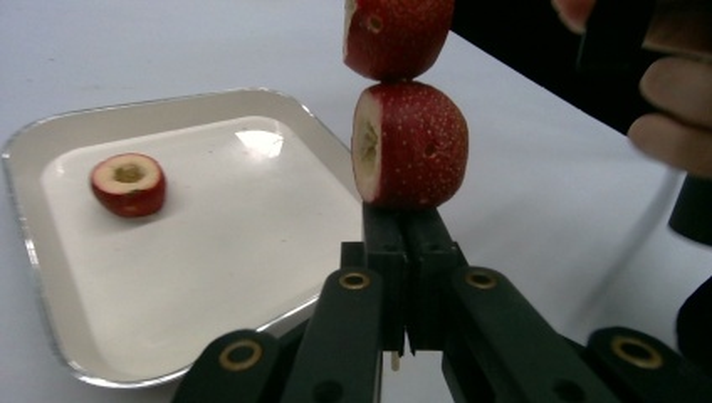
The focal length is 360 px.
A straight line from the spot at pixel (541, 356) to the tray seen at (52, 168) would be 8.5 inches long.
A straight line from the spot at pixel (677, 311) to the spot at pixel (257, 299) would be 9.5 inches long.
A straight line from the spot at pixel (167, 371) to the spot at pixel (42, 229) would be 3.2 inches long.
